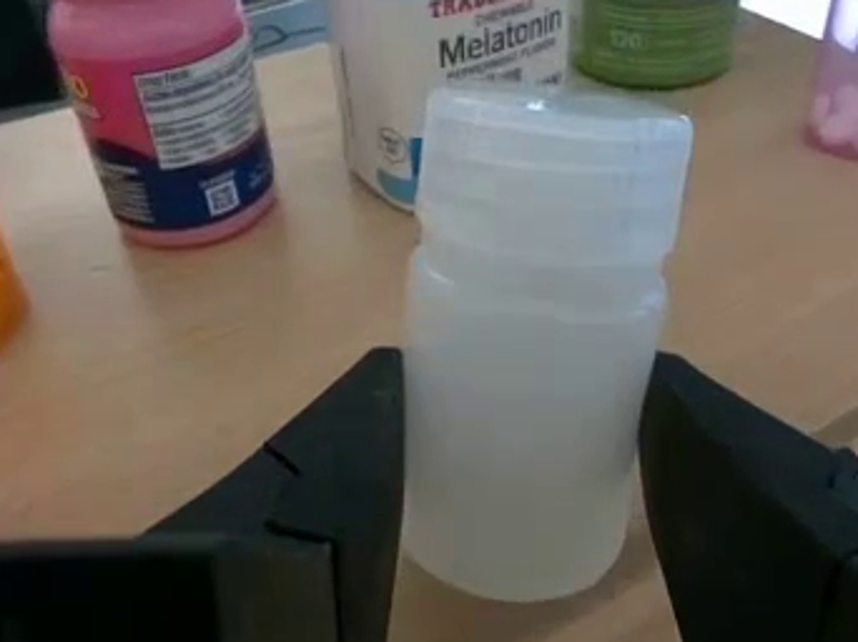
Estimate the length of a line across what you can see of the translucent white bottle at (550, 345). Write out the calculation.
Actual span ≈ 3.1 cm
Edge pixels: (408, 332), (655, 355)
Span in the image = √((655 − 408)² + (355 − 332)²) = 248 px
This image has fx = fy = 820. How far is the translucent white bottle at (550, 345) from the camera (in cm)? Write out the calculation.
Distance from the camera = focal length × actual span / span in the image = 820 × 3.1 / 248 = 10.2 cm
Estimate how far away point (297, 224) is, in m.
0.193
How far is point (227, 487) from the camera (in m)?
0.068
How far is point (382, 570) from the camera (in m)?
0.076
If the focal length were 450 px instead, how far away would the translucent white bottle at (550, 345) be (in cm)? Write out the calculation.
Distance from the camera = focal length × actual span / span in the image = 450 × 3.1 / 248 = 5.6 cm
